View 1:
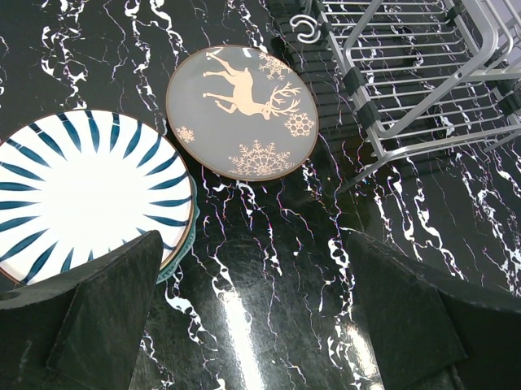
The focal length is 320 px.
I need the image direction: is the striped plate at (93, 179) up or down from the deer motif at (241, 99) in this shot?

Down.

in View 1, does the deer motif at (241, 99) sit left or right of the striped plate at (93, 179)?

Right.

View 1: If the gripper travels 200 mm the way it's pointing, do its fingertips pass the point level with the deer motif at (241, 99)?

Nope.

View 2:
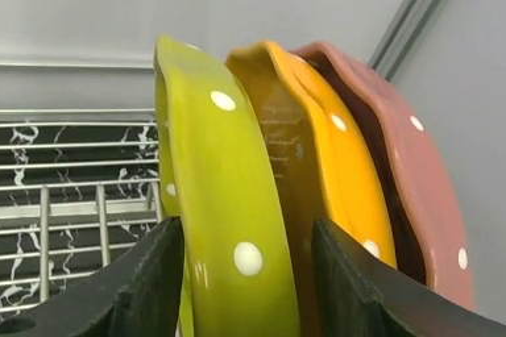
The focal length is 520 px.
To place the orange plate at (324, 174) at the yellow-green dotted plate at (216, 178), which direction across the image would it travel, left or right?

Left.

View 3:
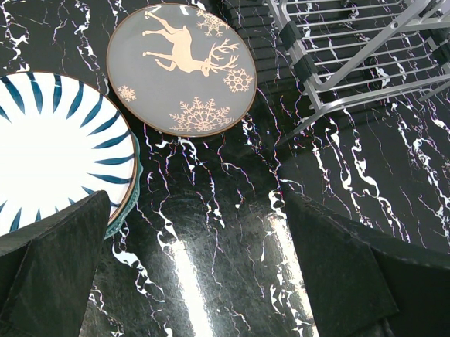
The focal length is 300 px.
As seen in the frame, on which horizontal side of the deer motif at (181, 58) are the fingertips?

Right.

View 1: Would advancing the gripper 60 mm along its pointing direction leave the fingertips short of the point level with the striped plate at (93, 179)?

Yep.

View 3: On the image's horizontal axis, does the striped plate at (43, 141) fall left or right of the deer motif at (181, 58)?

Left.

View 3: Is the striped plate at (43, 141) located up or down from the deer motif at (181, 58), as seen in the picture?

Down.

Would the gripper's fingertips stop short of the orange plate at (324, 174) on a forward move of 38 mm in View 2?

Nope.

